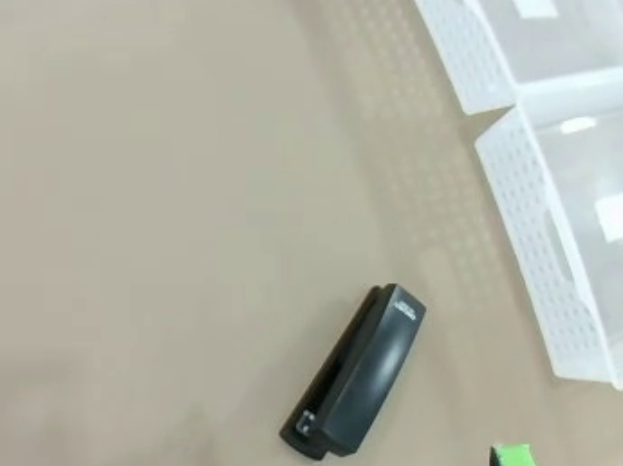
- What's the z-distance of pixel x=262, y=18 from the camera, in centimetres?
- approx. 46.3 cm
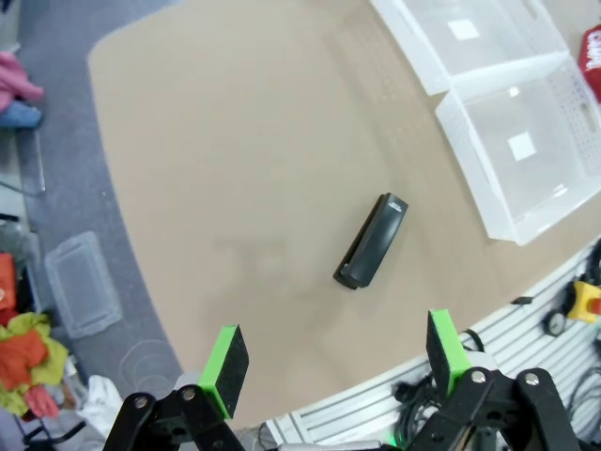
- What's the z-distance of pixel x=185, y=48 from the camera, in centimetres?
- approx. 41.1 cm
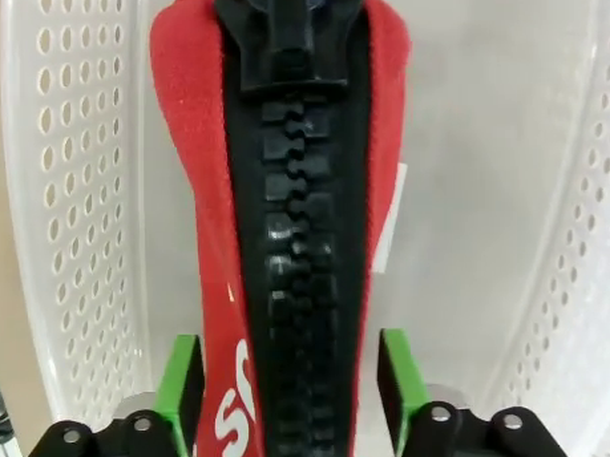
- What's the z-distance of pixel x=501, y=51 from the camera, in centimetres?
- approx. 17.0 cm
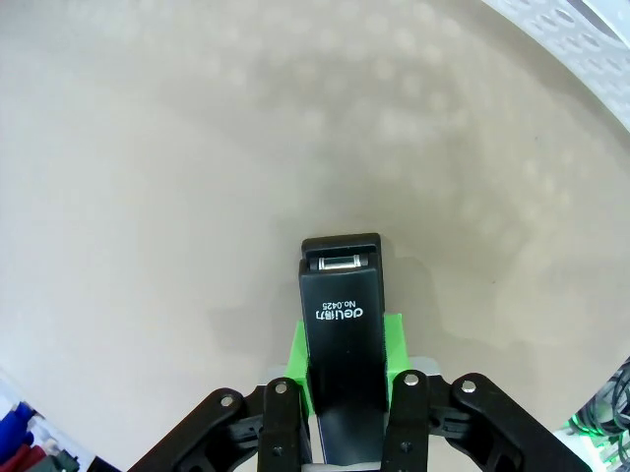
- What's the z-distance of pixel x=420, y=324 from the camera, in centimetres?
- approx. 16.1 cm
